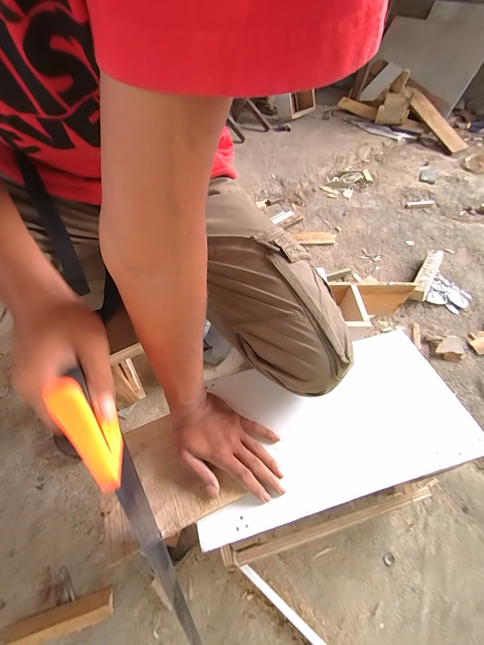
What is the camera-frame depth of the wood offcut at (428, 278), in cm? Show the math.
Edges: (439, 250), (414, 300)
Real size parallel to the image plane ≈ 19.4 cm
Size in the image = √((439 − 414)² + (300 − 250)²) = 56 px
Focal length ≈ 290 px
Distance = focal length × real size / size in the image = 290 × 19.4 / 56 = 100.5 cm
